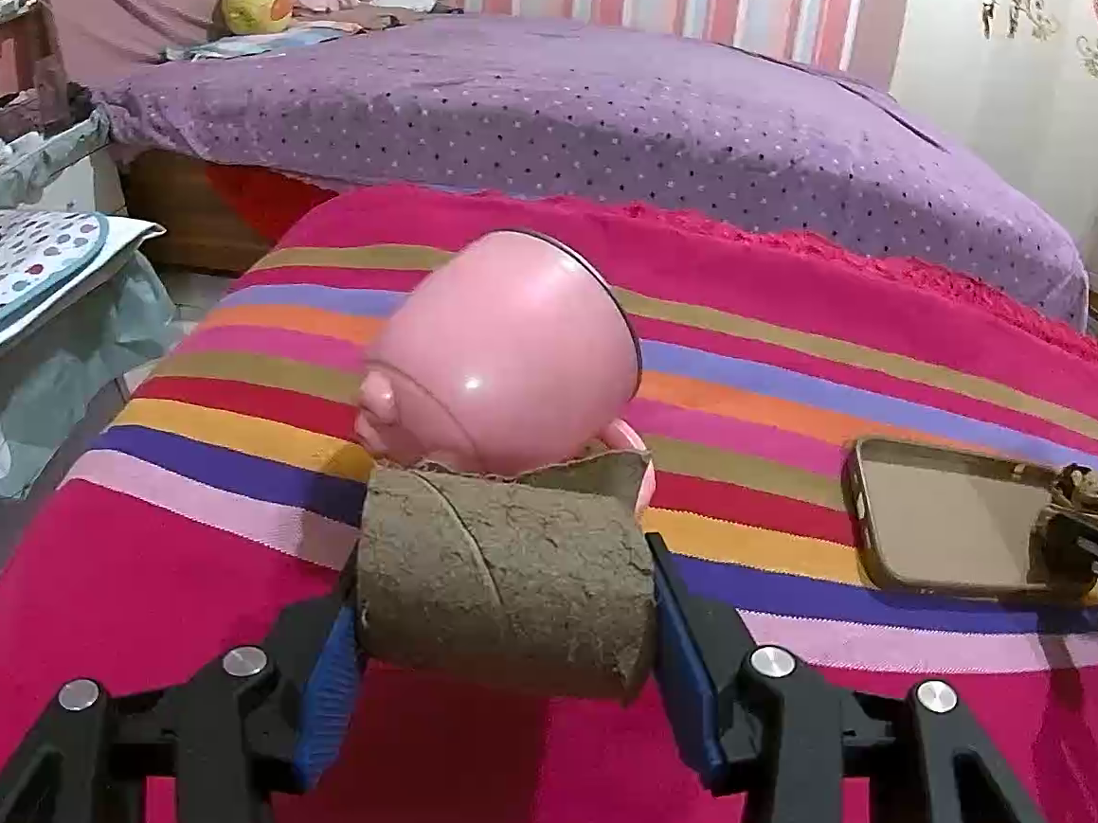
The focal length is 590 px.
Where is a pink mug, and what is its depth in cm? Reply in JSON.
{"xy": [508, 362], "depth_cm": 16.3}
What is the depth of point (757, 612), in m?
0.17
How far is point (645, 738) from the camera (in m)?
0.14
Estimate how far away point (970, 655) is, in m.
0.15
